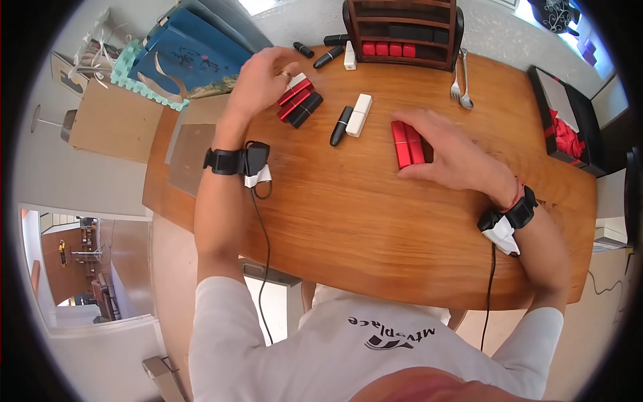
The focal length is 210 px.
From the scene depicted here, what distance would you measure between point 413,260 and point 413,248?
0.019 meters

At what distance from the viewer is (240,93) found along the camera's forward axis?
0.235m

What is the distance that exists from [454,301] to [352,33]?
466 mm

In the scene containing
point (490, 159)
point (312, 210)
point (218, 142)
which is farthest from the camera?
point (312, 210)

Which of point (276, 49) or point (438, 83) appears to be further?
point (438, 83)

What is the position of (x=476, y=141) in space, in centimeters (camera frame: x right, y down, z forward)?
(24.4, -9.8, 26.5)

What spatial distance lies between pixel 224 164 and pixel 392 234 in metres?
0.267

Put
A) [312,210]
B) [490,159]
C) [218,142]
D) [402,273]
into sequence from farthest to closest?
[312,210]
[402,273]
[218,142]
[490,159]

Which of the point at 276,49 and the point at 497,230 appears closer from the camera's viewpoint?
the point at 497,230

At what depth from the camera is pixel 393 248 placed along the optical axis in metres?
0.295

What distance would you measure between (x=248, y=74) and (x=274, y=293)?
565 millimetres

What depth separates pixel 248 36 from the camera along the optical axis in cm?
32.0

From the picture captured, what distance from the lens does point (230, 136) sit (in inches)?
9.57

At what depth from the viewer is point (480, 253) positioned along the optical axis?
0.252 metres

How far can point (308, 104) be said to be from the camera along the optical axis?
34.7 cm

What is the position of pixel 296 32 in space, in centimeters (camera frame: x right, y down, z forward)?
(-7.5, -38.2, 34.9)

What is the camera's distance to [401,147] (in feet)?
0.946

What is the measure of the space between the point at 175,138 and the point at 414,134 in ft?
2.039

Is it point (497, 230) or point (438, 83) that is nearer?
point (497, 230)

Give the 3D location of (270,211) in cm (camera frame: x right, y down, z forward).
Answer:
(-10.7, 2.1, 36.8)

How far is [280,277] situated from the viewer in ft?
2.127

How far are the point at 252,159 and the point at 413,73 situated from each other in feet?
1.068

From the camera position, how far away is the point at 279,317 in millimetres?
558
